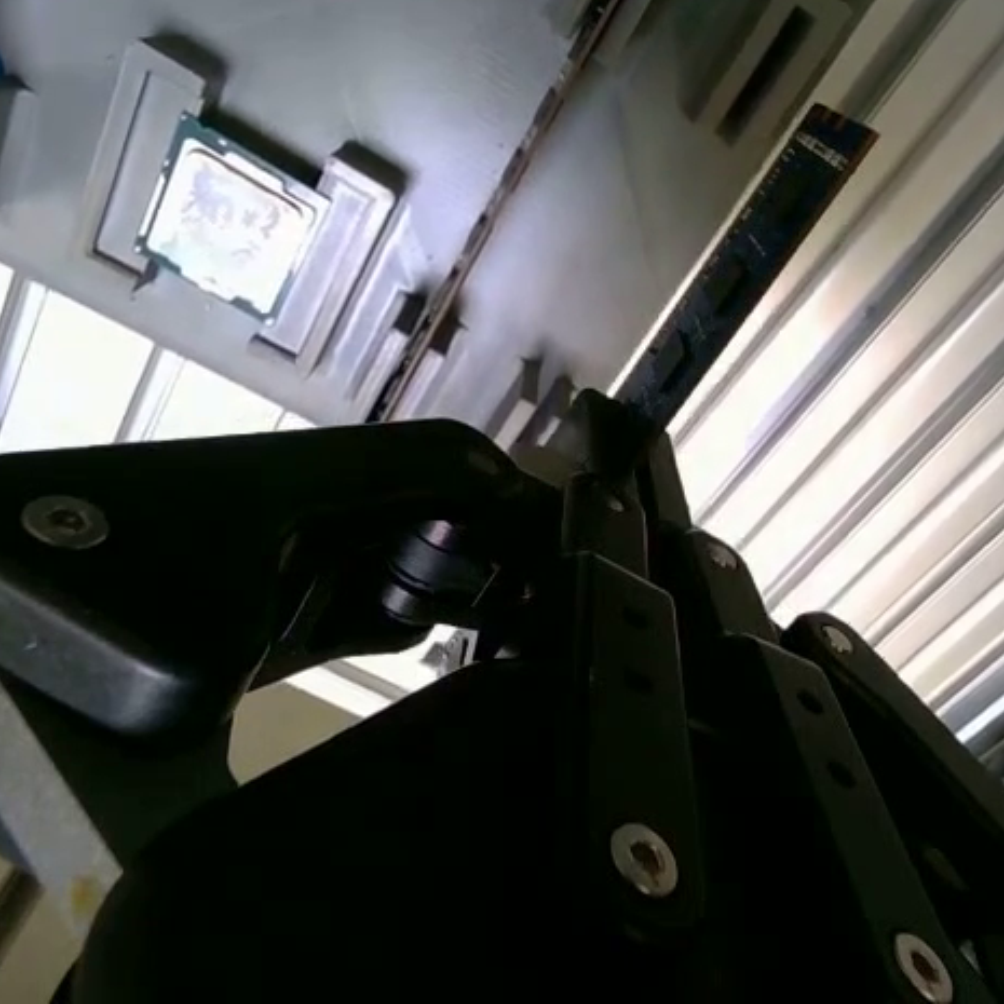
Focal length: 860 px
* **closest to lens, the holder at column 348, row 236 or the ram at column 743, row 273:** The ram.
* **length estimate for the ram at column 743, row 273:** 0.058 m.
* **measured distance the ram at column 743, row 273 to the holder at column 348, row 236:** 0.112 m.
